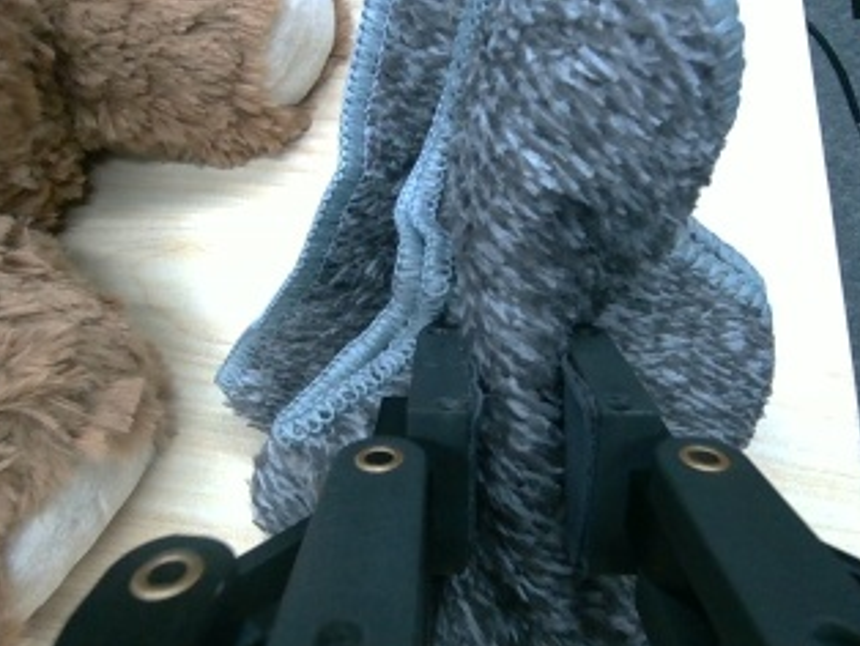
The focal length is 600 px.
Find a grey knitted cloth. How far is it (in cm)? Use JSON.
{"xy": [576, 91], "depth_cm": 7.4}
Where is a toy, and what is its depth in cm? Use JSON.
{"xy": [28, 83], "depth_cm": 16.5}
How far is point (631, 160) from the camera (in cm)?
7.7
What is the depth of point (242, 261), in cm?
18.5
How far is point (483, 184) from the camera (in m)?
0.082
